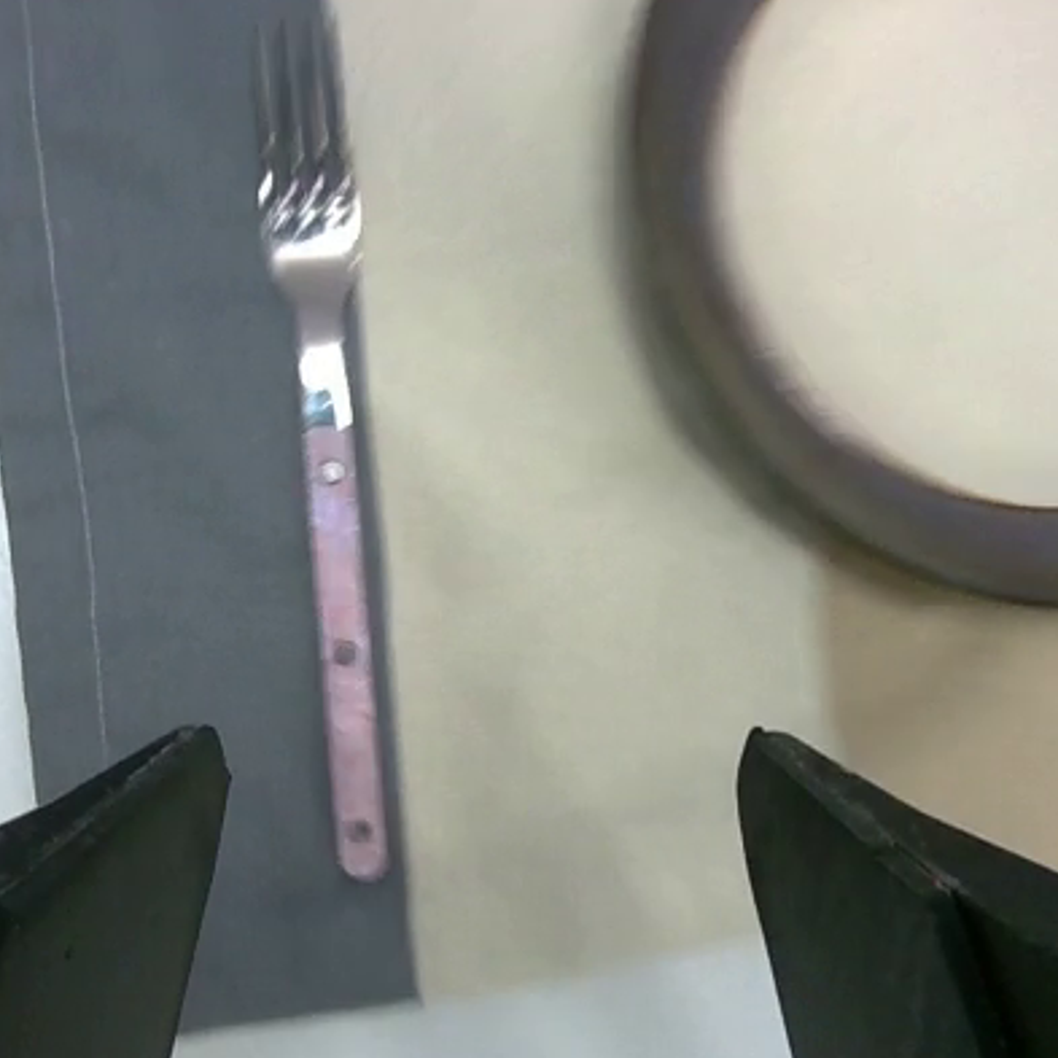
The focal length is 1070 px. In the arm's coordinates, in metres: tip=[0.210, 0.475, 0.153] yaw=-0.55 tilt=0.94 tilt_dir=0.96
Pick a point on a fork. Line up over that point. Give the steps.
Fork: pixel (327, 580)
Where the gripper would land: (445, 719)
Error right in the picture ≈ -0.033 m
Error up in the picture ≈ 0.038 m
Picture right, in the arm's axes = (cos(yaw), sin(yaw)) = (cos(-0.55), sin(-0.55)) = (0.853, -0.523)
Picture up, in the arm's axes = (-sin(yaw), cos(yaw)) = (0.523, 0.853)
Move = error right * picture right + error up * picture up = -0.033 * (0.853, -0.523) + 0.038 * (0.523, 0.853) = (-0.008, 0.050) m
Target = tip + move = (0.210, 0.475) + (-0.008, 0.050) = (0.202, 0.525) m
Length of the move = sqrt((-0.008)^2 + 0.050^2) = 0.051 m
Lined up already (within 0.02 m)? 0.051 >= 0.02, so no
